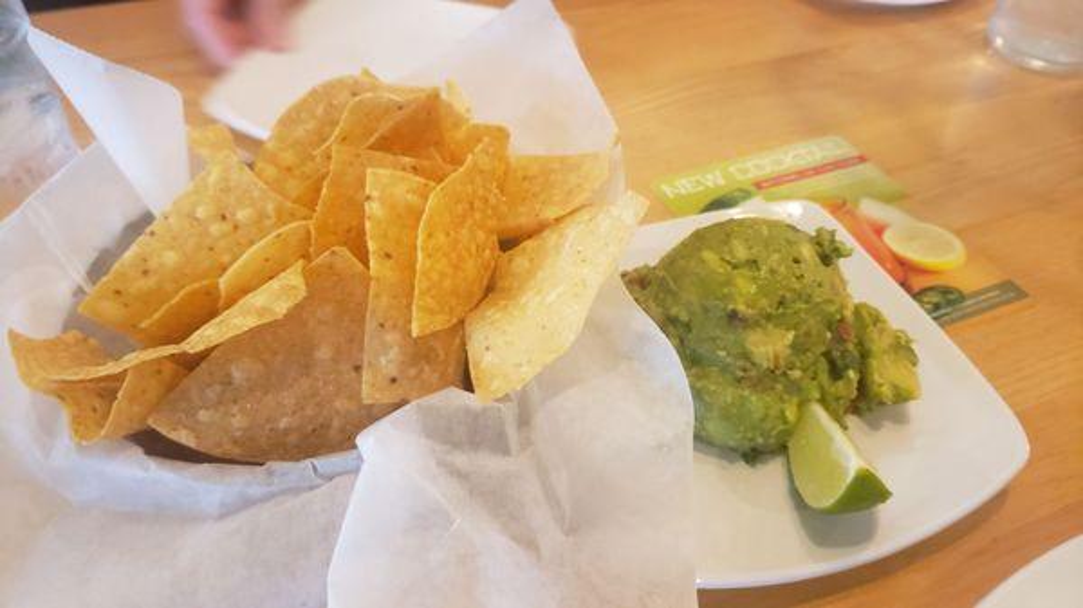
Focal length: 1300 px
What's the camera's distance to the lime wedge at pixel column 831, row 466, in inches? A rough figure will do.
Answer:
about 18 in
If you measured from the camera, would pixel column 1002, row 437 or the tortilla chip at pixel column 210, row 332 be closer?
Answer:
the tortilla chip at pixel column 210, row 332
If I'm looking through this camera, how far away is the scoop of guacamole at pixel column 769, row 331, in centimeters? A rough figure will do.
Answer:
about 49 cm
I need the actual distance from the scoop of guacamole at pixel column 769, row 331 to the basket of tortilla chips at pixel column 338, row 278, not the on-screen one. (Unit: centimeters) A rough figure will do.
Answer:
about 17 cm
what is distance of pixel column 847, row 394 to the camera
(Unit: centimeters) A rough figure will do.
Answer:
about 50 cm
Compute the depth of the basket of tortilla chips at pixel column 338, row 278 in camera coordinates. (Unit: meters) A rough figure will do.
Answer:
about 0.44 m
